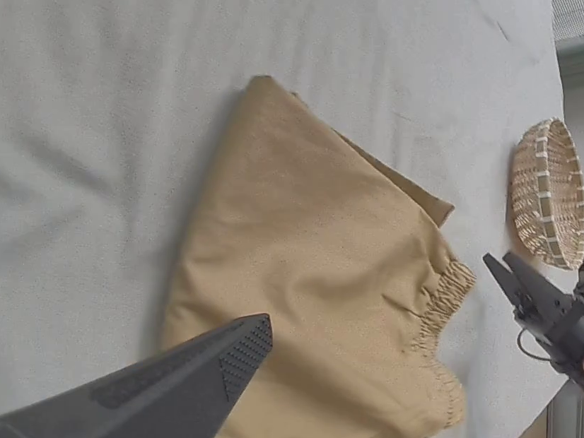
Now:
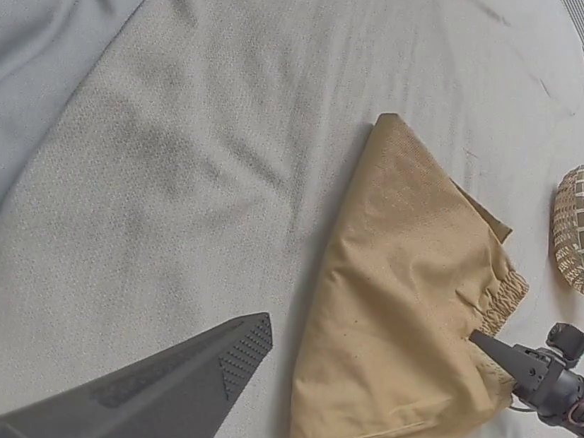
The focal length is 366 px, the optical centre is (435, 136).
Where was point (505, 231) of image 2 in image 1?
[445, 210]
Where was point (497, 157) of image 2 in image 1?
[438, 116]
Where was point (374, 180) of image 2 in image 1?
[231, 173]
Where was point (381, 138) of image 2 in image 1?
[246, 112]
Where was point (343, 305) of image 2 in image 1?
hidden
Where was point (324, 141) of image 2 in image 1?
[169, 121]
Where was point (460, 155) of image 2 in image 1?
[385, 118]
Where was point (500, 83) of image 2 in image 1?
[443, 28]
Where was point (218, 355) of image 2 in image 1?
on the gripper
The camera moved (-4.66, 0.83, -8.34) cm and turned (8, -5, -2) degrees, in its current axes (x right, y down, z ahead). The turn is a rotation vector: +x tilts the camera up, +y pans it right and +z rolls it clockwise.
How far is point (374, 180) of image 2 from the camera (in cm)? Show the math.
Match in image 1: (231, 173)
Lens distortion: too large to triangulate
Estimated depth ≈ 26.0 cm
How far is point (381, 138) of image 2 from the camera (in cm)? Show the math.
Match in image 1: (246, 112)
Lens distortion: too large to triangulate
Estimated depth ≈ 28.2 cm
